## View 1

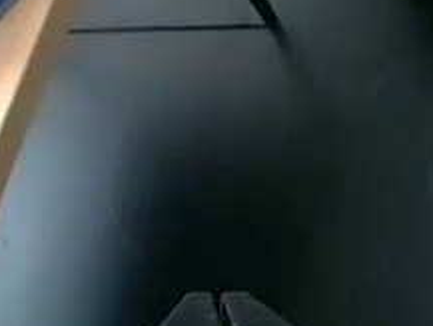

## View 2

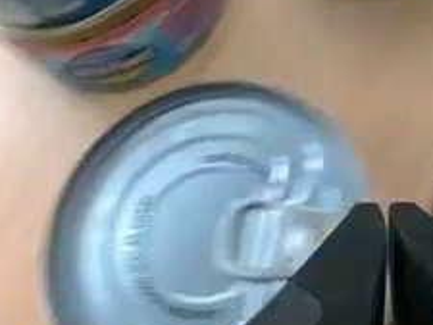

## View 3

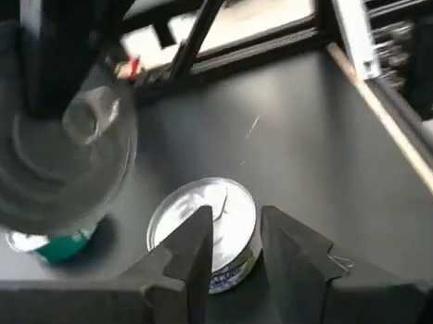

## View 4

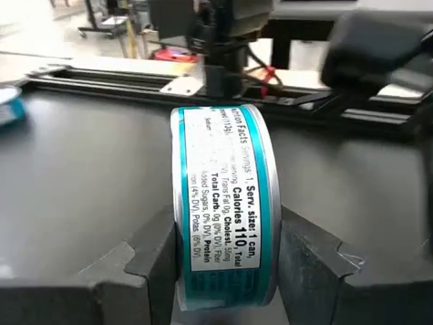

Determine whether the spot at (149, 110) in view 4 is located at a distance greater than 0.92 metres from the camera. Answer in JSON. {"estimate": false}
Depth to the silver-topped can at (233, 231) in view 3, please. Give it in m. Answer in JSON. {"estimate_m": 0.204}
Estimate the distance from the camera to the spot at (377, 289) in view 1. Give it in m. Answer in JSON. {"estimate_m": 0.288}
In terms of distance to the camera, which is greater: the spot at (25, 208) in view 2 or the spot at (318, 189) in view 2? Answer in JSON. {"estimate": "spot at (25, 208) in view 2"}
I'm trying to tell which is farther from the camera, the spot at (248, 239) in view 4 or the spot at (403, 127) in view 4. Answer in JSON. {"estimate": "spot at (403, 127) in view 4"}
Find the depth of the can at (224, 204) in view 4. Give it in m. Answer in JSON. {"estimate_m": 0.089}
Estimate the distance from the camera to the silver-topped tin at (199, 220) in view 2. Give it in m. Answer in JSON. {"estimate_m": 0.164}
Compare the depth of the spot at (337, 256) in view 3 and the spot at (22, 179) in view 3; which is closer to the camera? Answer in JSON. {"estimate": "spot at (337, 256) in view 3"}
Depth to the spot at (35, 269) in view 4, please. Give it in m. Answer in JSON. {"estimate_m": 0.222}
